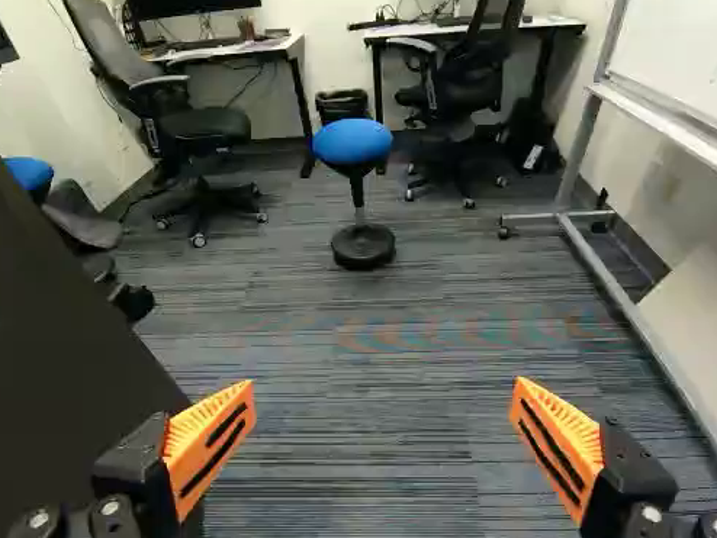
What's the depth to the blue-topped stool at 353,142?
4.5 ft.
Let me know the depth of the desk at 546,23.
6.7 ft.
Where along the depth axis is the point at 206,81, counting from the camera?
9.1 ft.
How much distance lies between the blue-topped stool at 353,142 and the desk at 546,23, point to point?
5.2 ft.
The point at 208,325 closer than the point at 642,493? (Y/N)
N.
